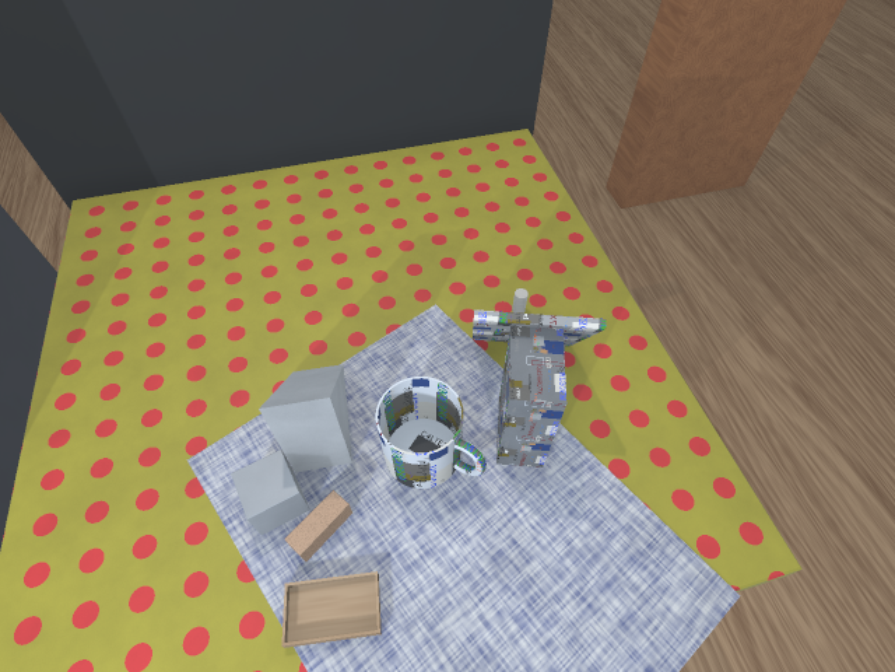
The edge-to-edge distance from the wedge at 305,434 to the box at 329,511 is 35 millimeters.
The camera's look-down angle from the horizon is 54°.
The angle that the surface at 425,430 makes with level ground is 0°.
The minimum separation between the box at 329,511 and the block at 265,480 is 12 millimeters.
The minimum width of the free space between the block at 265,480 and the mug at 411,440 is 83 millimeters.
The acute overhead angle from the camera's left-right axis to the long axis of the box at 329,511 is 50°.
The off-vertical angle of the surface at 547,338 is 90°.
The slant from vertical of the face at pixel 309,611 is 90°.
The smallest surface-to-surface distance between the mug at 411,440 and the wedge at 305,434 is 32 millimeters.
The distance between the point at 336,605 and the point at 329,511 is 78 millimeters.
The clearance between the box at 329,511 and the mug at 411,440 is 51 millimeters.
